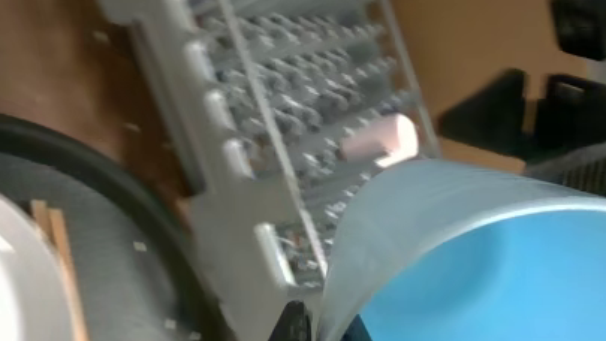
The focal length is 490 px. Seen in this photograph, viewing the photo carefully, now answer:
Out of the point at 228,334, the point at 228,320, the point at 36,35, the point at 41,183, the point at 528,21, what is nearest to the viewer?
the point at 41,183

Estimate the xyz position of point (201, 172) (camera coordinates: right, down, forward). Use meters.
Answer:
(-0.082, 0.002, 0.397)

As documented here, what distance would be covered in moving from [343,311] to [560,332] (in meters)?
0.075

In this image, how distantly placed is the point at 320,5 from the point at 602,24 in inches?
15.57

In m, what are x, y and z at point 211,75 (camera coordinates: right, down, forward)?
(-0.071, -0.074, 0.380)

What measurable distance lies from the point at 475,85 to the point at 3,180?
687 millimetres

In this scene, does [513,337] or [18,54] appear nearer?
[513,337]

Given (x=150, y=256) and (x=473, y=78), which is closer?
(x=150, y=256)

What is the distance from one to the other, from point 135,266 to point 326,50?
1.327 feet

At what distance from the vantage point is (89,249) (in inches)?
12.81

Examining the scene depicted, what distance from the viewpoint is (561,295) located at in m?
0.124

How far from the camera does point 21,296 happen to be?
28.2 centimetres

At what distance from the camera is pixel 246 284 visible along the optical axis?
0.409 m

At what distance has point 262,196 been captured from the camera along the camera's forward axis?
381 mm

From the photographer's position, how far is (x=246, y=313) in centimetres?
41.8

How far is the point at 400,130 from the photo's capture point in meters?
0.617

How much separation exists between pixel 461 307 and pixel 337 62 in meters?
0.553

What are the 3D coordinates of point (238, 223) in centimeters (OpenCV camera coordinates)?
(-5.1, 4.2, 39.5)

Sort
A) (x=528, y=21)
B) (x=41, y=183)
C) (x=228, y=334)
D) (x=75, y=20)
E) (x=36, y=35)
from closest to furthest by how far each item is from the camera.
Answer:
(x=41, y=183) → (x=36, y=35) → (x=75, y=20) → (x=228, y=334) → (x=528, y=21)

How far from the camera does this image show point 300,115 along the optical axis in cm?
58.8

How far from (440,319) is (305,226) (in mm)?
236

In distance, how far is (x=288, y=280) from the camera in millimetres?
397
